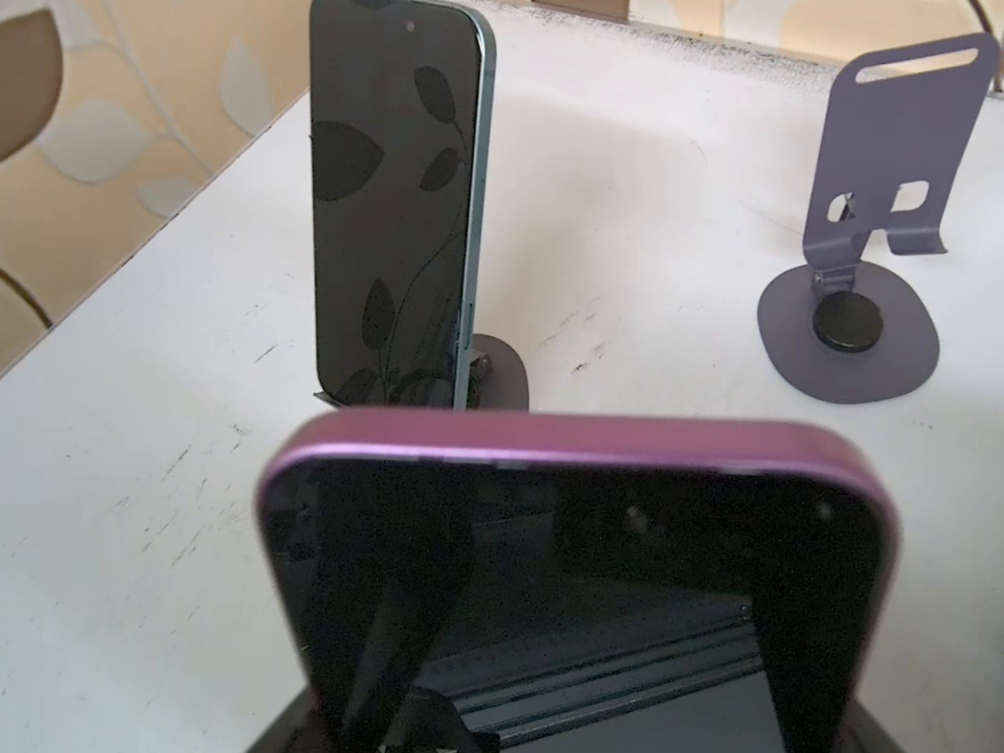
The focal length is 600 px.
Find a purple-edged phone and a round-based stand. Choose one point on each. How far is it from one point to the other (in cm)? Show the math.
Purple-edged phone: at (534, 572), depth ~ 6.8 cm
Round-based stand: at (837, 375), depth ~ 29.0 cm
Difference across the image ~ 13.1 cm
Depth difference = 29.0 - 6.8 = 22.2 cm
Distance = sqrt(difference across the image**2 + depth difference**2) = sqrt(13.1**2 + 22.2**2) = 25.8 cm
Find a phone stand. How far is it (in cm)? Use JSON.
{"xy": [843, 320], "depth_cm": 30.0}
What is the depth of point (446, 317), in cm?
21.7
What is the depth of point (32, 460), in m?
0.33
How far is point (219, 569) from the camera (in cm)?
28.0
